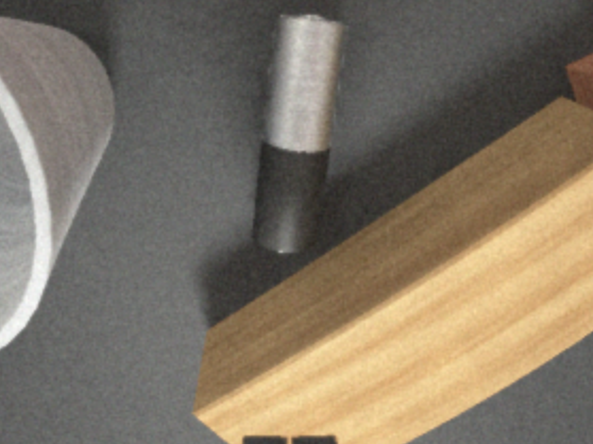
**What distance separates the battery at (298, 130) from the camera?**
14.5 centimetres, roughly.

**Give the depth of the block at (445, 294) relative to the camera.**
The block at (445, 294) sits about 13.8 centimetres away.

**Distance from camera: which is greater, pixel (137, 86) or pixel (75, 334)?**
Pixel (75, 334) is more distant.

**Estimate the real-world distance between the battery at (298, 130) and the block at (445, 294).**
They're about 6.1 centimetres apart.

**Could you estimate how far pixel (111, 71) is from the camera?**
Pixel (111, 71) sits about 15.6 centimetres away.

